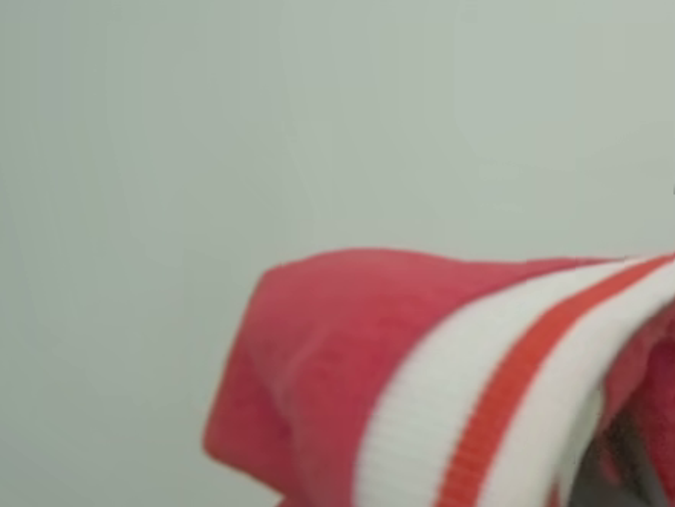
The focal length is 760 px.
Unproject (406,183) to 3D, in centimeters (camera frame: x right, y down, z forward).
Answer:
(5.9, -6.2, 67.5)

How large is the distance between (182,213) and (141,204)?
0.039m

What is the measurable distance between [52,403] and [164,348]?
13.5 cm

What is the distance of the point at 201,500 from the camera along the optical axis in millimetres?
788

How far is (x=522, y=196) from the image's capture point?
64.1 centimetres

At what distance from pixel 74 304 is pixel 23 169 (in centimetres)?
12.7

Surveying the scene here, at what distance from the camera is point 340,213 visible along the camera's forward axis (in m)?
0.698

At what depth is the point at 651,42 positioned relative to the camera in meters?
0.586

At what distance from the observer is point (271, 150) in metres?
0.711

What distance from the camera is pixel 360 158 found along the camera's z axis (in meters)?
0.686

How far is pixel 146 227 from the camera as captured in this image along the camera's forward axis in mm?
762

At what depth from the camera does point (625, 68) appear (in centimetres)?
59.6

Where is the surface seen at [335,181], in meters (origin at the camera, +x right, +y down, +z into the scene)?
(0.001, -0.062, 0.696)

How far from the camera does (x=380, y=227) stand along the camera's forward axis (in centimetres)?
68.7

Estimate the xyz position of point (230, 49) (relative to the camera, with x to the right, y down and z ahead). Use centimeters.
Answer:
(-8.4, -17.1, 71.1)

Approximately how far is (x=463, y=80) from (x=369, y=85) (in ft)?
0.263
